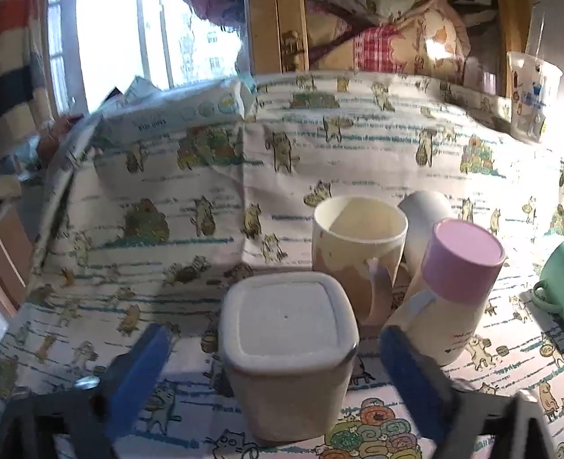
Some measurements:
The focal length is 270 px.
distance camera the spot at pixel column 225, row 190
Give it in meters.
Somewhere near 0.346 meters.

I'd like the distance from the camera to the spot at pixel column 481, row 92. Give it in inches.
16.3 inches.

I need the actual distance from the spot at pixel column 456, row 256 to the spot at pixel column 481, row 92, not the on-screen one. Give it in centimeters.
The distance is about 51.7 centimeters.

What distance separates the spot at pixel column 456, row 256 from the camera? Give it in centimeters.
15.1 centimeters or so.

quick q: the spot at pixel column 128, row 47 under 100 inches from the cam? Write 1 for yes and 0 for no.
1

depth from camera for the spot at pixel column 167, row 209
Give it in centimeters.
It's roughly 34.7 centimeters from the lens.

